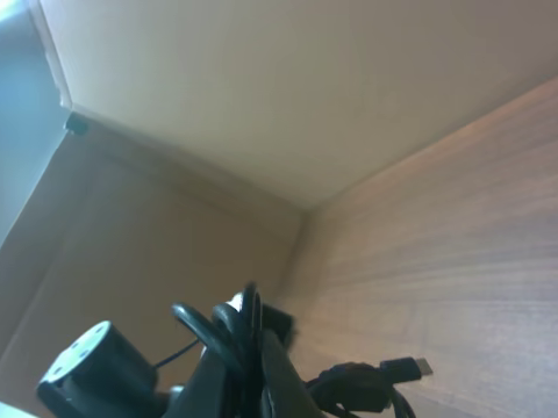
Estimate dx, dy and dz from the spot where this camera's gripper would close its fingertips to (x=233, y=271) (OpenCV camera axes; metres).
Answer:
(-0.124, 0.142, 0.972)

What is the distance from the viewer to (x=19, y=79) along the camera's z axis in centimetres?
158.5

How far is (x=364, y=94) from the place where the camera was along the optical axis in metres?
0.619

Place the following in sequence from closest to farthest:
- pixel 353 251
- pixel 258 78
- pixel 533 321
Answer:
pixel 533 321 < pixel 258 78 < pixel 353 251

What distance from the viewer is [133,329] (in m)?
0.983

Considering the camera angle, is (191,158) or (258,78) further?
(191,158)

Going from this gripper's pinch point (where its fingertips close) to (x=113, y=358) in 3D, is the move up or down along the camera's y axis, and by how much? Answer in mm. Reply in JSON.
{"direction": "down", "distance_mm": 71}

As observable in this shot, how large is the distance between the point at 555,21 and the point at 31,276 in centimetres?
115.7

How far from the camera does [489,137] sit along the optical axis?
51.6 centimetres

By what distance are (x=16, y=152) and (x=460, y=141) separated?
1703 mm

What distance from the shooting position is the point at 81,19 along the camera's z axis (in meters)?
0.698

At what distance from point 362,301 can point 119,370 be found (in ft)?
1.472

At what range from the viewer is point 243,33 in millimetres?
592

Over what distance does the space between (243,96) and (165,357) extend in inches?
27.69

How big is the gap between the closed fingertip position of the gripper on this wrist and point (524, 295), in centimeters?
36.1

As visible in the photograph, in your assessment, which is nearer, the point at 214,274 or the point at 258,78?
the point at 258,78

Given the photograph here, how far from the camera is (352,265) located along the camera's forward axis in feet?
2.359

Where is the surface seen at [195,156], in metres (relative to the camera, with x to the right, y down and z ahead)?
(-0.240, -0.152, 1.066)

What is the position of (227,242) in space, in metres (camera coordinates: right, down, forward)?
(-0.151, 0.095, 1.080)

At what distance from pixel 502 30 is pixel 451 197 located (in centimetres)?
20.8

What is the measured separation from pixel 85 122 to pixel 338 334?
910 millimetres

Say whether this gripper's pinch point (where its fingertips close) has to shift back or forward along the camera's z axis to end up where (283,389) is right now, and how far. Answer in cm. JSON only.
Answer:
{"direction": "back", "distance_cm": 3.2}

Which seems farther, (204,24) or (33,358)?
(33,358)

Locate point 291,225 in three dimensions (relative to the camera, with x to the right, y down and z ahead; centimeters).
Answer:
(3.4, 5.0, 113.4)

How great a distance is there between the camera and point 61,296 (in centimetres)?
96.1

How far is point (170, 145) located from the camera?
106.3 cm

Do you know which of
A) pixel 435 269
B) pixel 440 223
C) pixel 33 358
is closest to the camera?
pixel 435 269
